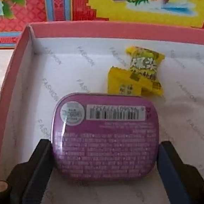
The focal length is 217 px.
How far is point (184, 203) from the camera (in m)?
0.07
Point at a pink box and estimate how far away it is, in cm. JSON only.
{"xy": [6, 94], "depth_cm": 12.3}
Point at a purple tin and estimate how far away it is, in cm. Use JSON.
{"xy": [105, 136], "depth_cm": 11.0}
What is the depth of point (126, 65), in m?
0.18
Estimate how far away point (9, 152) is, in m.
0.12
